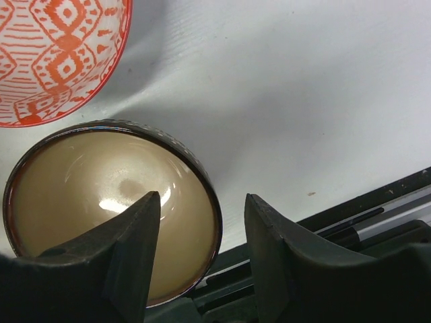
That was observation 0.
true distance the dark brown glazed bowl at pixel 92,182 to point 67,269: 126 mm
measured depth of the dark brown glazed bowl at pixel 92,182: 166 mm
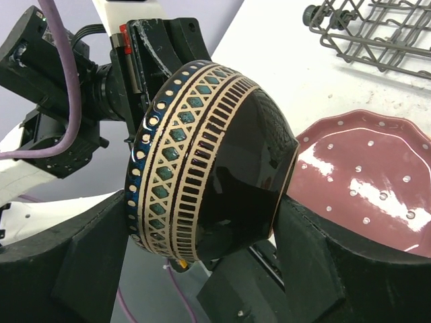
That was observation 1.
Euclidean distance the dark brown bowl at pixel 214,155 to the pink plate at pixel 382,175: 289 mm
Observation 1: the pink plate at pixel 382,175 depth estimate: 333 mm
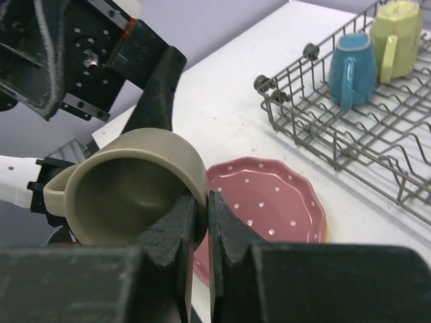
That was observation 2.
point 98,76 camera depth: 252 mm
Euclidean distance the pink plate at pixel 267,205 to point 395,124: 270 mm
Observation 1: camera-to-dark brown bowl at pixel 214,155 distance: 115 mm
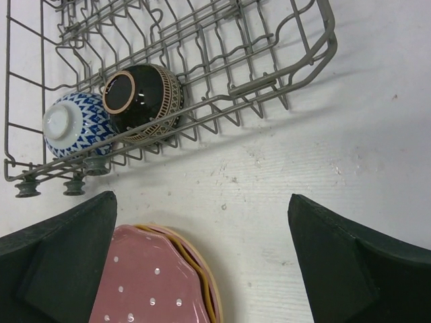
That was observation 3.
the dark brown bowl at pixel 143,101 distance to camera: 339 mm
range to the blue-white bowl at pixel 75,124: 386 mm
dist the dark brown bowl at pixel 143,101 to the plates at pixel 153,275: 198 mm
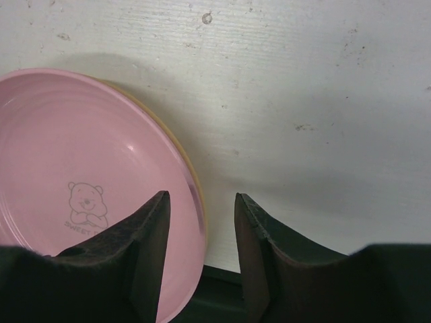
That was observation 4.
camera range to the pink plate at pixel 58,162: 207 mm
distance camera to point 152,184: 188 mm
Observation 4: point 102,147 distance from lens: 193 mm
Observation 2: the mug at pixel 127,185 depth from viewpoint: 170 mm
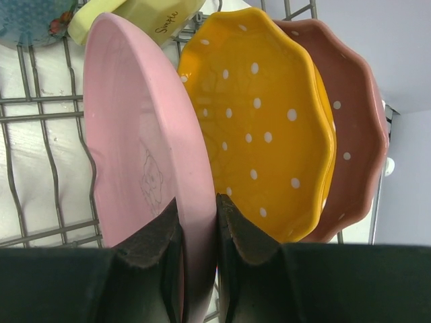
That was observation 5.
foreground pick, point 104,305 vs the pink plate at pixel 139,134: Point 104,305
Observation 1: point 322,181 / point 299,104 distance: 177 mm
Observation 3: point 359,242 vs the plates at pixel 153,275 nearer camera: Point 359,242
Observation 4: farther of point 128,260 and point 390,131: Point 390,131
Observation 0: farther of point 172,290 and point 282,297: Point 172,290
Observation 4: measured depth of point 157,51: 191 mm
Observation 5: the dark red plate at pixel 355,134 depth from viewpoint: 201 mm
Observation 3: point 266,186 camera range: 327 mm
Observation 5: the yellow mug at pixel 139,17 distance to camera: 227 mm
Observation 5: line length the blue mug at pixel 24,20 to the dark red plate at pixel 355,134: 245 mm
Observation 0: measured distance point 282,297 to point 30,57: 174 mm
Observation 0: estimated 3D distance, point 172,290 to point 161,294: 8 mm
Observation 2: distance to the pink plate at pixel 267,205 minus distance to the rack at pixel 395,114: -87 mm
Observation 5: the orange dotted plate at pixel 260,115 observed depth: 215 mm
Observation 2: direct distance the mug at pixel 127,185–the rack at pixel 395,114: 495 mm
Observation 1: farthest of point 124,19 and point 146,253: Point 146,253
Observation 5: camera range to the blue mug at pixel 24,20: 202 mm
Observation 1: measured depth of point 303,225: 98 mm
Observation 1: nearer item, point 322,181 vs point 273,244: Point 322,181
